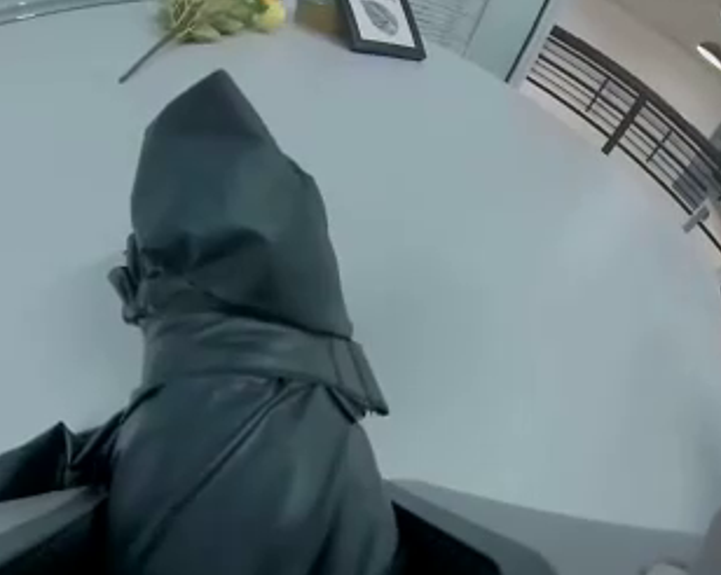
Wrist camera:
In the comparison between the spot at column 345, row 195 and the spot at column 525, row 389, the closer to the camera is the spot at column 525, row 389.
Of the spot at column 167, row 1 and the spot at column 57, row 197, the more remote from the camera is the spot at column 167, row 1.
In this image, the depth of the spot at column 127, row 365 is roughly 0.115m.
